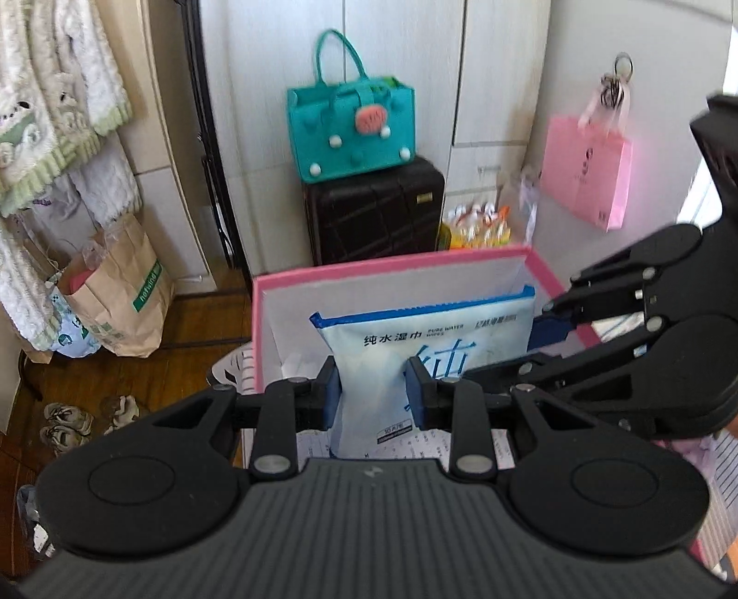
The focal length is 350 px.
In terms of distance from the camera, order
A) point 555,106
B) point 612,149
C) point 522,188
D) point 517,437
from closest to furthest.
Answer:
point 517,437
point 612,149
point 555,106
point 522,188

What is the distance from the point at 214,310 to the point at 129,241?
0.454m

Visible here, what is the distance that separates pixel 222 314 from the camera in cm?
116.7

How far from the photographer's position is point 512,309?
168 mm

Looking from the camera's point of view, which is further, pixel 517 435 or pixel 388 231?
pixel 388 231

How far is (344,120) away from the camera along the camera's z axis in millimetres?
682

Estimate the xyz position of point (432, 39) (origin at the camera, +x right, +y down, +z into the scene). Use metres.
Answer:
(0.175, -0.712, 0.741)

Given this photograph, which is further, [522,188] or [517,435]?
[522,188]

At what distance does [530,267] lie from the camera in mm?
246

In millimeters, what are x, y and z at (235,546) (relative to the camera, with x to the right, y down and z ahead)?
(-20, 38, 39)

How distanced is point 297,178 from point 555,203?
863mm

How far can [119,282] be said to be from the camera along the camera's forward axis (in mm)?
732

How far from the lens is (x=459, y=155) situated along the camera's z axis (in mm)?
1053

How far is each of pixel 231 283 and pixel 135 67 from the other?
0.865 meters

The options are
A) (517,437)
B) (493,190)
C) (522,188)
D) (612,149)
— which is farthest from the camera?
(493,190)

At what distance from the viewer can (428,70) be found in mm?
809

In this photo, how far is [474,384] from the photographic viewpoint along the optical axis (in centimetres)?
10.2

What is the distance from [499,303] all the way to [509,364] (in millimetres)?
33

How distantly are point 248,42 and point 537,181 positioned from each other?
1009 mm

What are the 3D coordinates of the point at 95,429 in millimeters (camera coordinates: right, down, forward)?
(-853, 419, 768)

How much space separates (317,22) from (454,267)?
782 millimetres

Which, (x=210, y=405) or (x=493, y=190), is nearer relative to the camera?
(x=210, y=405)

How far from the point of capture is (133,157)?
0.793 meters
